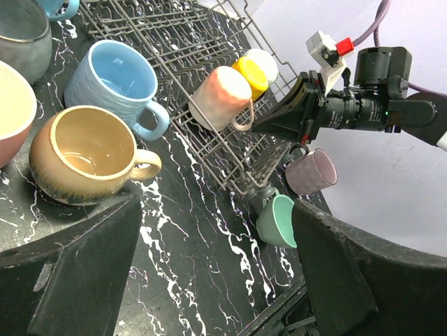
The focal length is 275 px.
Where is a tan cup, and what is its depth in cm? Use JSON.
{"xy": [87, 154], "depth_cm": 33.3}
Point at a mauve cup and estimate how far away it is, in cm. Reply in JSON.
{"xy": [313, 171], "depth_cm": 59.0}
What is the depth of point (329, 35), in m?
0.713
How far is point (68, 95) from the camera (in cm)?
34.7
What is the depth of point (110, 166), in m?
0.325
